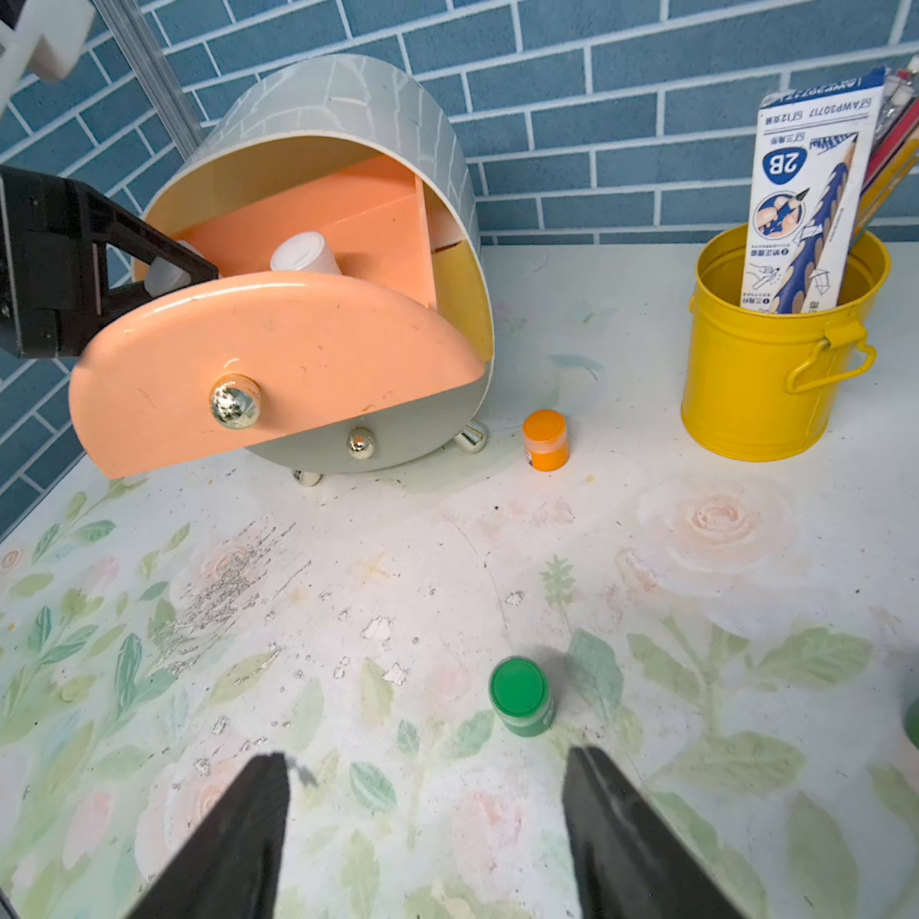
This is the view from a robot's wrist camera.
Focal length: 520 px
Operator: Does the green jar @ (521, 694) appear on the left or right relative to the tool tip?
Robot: I'd say right.
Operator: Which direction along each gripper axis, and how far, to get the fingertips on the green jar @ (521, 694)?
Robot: It's 59 mm right, 140 mm down and 144 mm forward.
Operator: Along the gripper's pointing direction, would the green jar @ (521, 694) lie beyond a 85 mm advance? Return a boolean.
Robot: True
